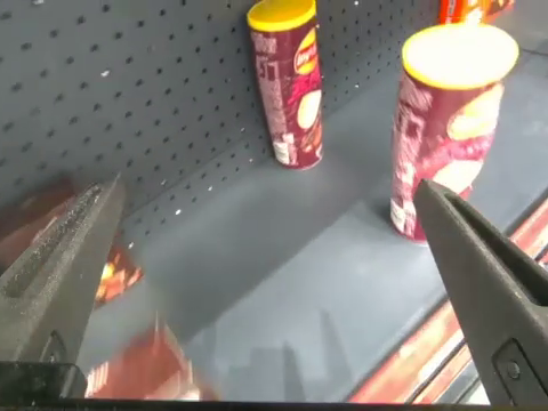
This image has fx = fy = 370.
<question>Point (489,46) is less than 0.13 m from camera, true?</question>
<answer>no</answer>
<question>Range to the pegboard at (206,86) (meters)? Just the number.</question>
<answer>0.420</answer>
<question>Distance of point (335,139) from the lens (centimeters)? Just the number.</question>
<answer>55.0</answer>
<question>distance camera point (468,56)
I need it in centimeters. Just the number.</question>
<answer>26.4</answer>
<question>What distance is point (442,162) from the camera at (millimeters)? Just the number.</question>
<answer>319</answer>
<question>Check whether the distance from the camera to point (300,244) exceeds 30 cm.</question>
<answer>yes</answer>
